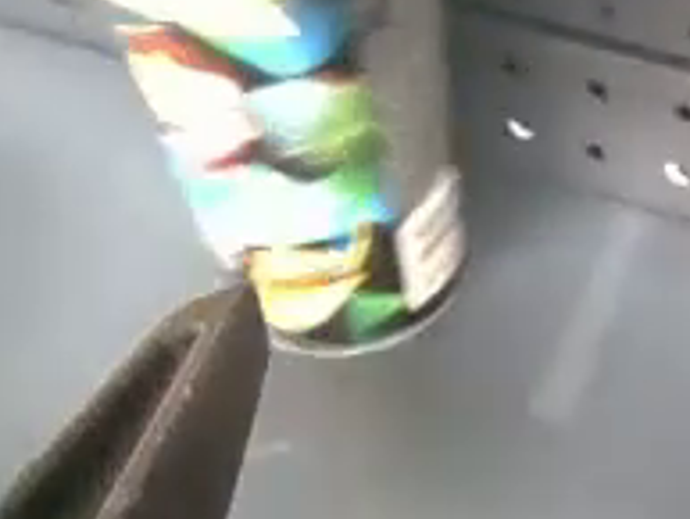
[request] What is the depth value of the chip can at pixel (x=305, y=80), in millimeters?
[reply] I'd estimate 281 mm.
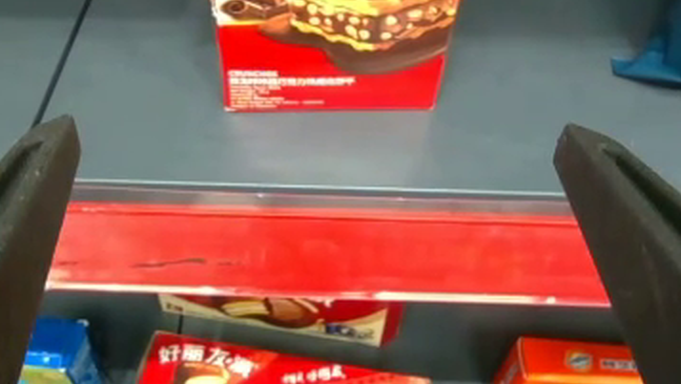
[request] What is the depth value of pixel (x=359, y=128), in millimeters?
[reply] I'd estimate 278 mm.
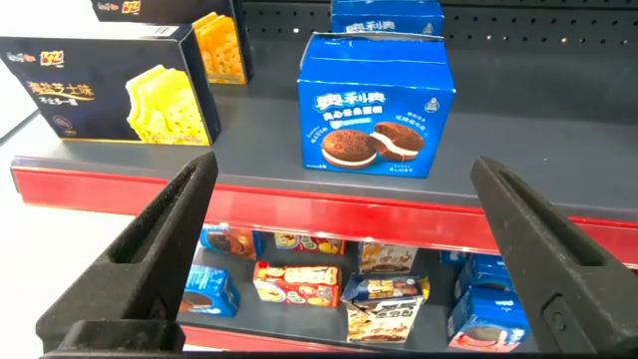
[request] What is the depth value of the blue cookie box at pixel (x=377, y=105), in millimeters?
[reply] I'd estimate 223 mm.
